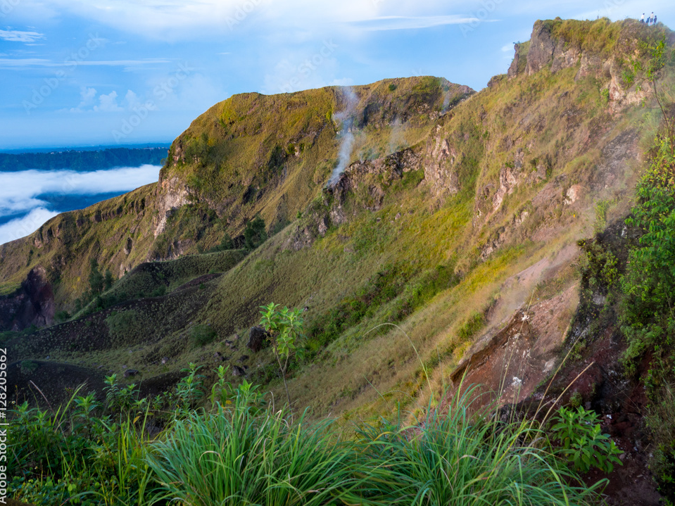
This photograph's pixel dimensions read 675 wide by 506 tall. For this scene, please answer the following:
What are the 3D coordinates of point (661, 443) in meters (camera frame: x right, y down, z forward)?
(3.71, 2.18, 4.56)

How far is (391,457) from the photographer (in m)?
2.93

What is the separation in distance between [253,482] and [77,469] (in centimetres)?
205

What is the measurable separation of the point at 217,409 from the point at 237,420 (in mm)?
1249

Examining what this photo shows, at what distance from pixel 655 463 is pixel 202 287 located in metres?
47.9

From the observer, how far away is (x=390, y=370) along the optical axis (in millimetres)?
18093

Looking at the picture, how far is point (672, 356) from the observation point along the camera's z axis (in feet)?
18.1

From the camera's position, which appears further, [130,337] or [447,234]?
[130,337]

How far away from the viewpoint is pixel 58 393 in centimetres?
3131

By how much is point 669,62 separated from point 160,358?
139 ft

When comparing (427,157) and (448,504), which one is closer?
(448,504)

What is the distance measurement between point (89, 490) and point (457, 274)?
2578 cm

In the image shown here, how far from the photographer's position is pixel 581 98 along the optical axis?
81.9ft

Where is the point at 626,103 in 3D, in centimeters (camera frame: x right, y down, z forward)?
(1542, -795, 2111)

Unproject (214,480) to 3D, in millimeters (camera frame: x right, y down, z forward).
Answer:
(-875, 1617, 2835)

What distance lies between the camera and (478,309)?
47.8ft

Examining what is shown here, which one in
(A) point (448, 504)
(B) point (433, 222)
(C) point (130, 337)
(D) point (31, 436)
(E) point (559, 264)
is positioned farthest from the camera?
(C) point (130, 337)

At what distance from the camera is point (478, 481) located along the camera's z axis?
2843 millimetres

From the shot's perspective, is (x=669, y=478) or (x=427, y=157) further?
(x=427, y=157)

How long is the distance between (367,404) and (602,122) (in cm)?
2004

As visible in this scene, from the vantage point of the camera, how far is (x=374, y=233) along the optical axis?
39.2 m

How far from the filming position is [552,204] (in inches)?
837

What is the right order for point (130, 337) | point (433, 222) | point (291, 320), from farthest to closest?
point (130, 337), point (433, 222), point (291, 320)
